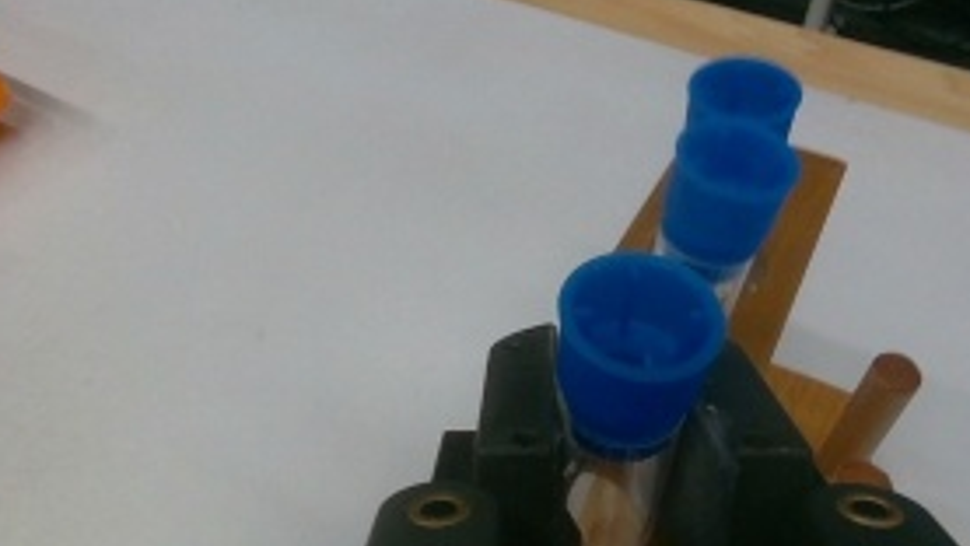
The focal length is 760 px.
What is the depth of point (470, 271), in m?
0.26
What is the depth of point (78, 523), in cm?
19.9
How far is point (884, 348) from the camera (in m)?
0.24
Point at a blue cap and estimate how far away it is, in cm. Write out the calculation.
Location: (642, 337)
Opposite edges: (640, 257), (640, 453)
Apparent size = 453 − 257 = 196 px
Real size ≈ 2.1 cm
Depth = focal length × real size ÷ apparent size = 760 × 2.1 ÷ 196 = 8.1 cm
